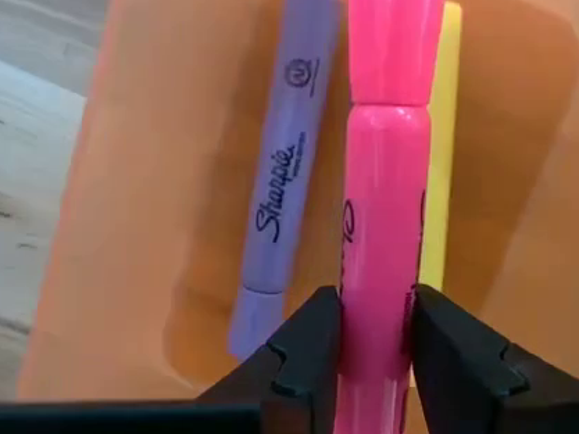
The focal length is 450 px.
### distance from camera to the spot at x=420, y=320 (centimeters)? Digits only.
8.7

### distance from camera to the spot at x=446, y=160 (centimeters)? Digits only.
13.4

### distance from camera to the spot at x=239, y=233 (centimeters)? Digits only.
16.4

